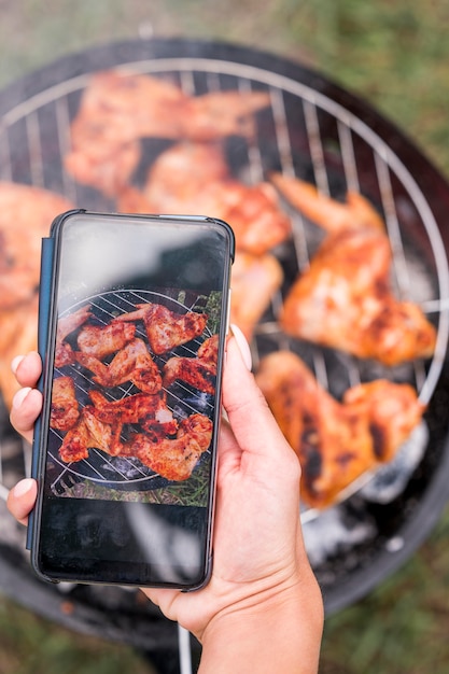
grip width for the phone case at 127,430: 0.09 metres
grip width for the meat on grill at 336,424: 0.09 metres
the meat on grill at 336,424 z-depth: 0.61 metres
